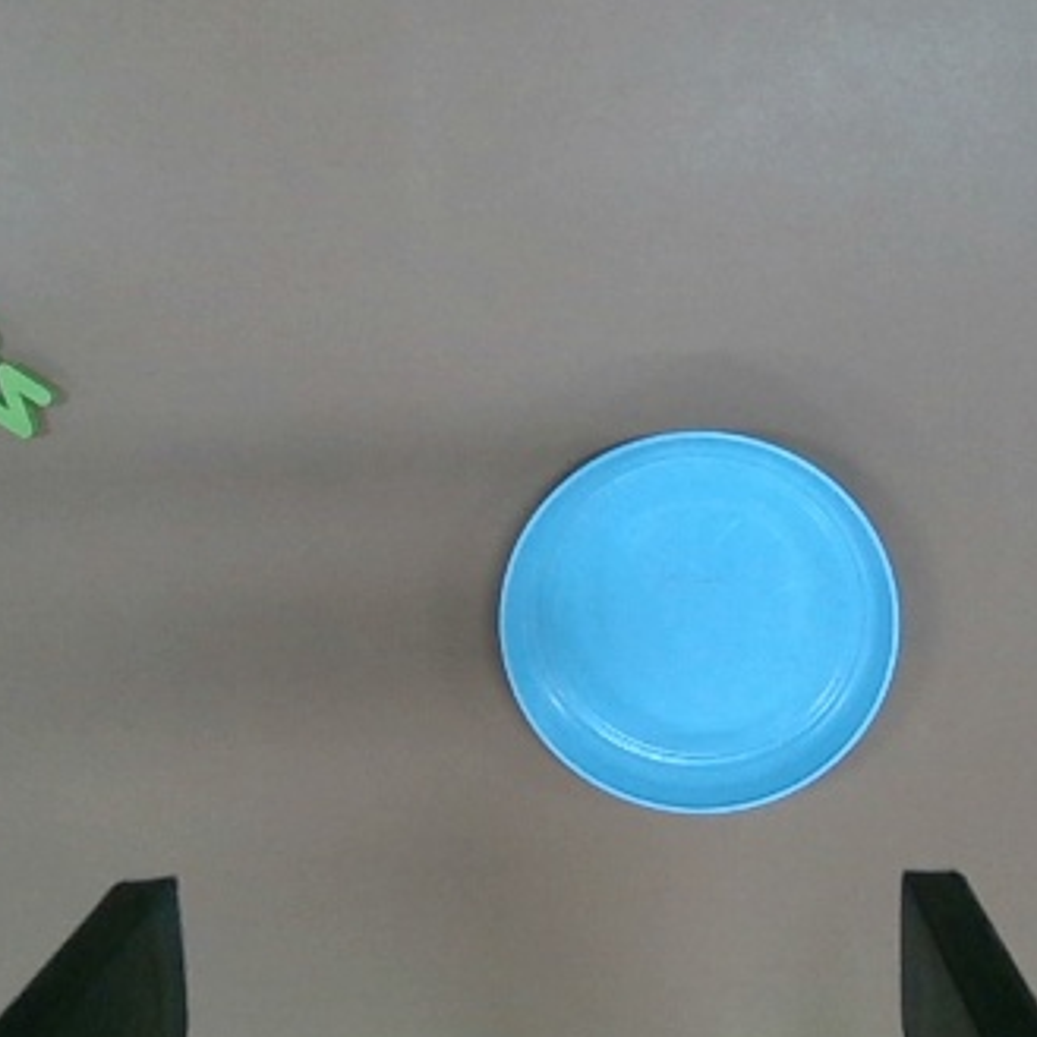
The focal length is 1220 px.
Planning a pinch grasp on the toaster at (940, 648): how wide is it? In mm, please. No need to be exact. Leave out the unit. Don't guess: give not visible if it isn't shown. not visible
